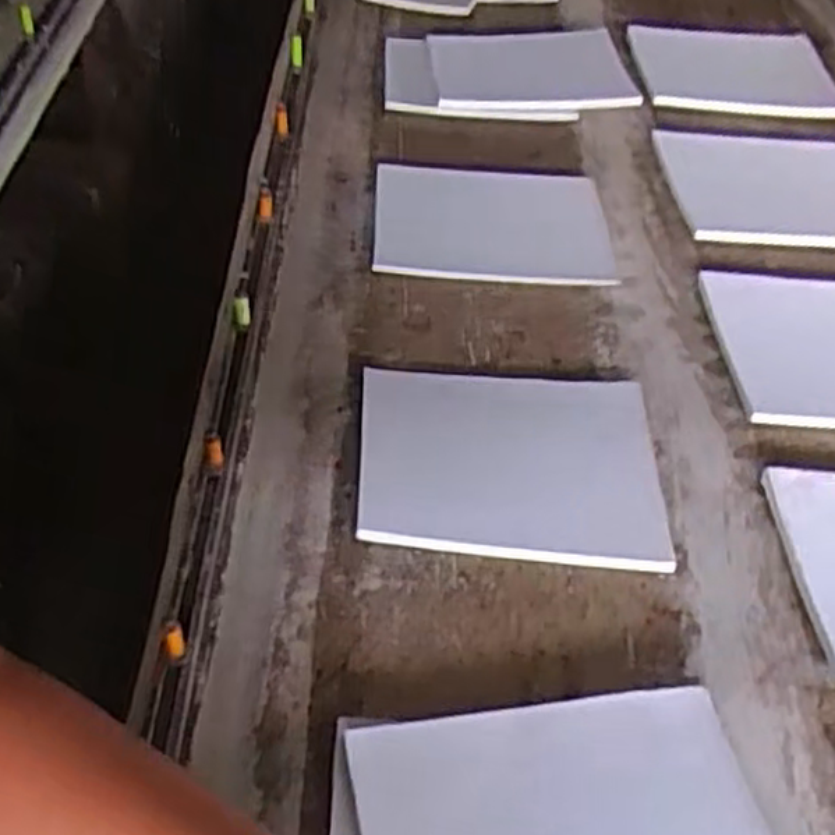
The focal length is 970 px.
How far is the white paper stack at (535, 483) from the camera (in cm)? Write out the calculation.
Edge pixels: (358, 465), (659, 481)
True span ≈ 27.6 cm
Span in pixels = √((659 - 358)² + (481 - 465)²) = 301 px
Depth = focal length · true span / span in pixels = 970 · 27.6 / 301 = 88.9 cm
